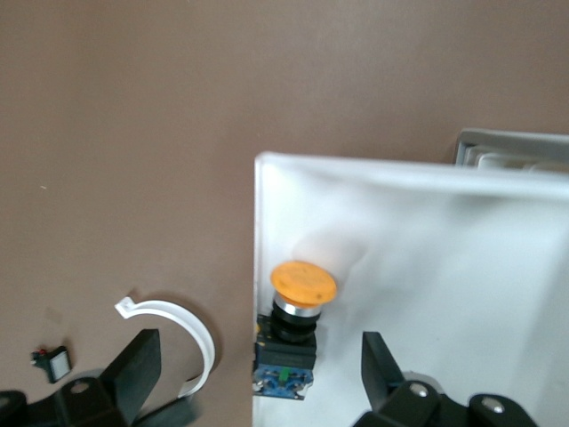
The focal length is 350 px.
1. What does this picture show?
A push-button switch sits in a white tray on a brown surface, with a curved white piece and a small dark component lying outside the tray and black gripper parts at the bottom edge.
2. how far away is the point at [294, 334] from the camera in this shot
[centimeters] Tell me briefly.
Close to 20.7cm.
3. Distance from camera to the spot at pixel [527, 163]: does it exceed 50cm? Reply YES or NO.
NO
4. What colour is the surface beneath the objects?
Brown
